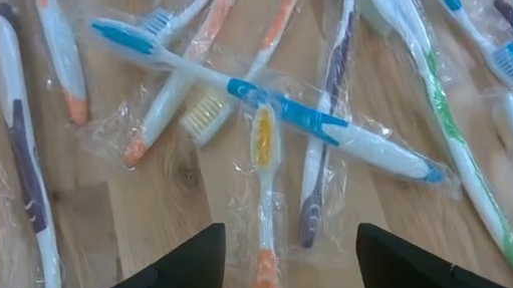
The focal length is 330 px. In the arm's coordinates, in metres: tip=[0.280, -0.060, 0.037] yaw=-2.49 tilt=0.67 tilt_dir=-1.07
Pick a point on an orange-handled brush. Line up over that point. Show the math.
Orange-handled brush: pixel (264, 239)
Spot straight below the gripper: (277, 252)
Gap right in the image ≈ -0.007 m
Gap up in the image ≈ 0.006 m
Image right, in the arm's axes = (cos(yaw), sin(yaw)) = (cos(-2.49), sin(-2.49)) = (-0.795, -0.606)
Image up, in the arm's axes = (-sin(yaw), cos(yaw)) = (0.606, -0.795)
Move = gap right * image right + gap up * image up = -0.007 * (-0.795, -0.606) + 0.006 * (0.606, -0.795) = (0.009, -0.001) m
Goal = tip + move = (0.280, -0.060) + (0.009, -0.001) = (0.289, -0.061) m
Distance to move = sqrt(0.009^2 + (-0.001)^2) = 0.009 m
Already lined up (within 0.02 m)? 0.009 < 0.02, so yes
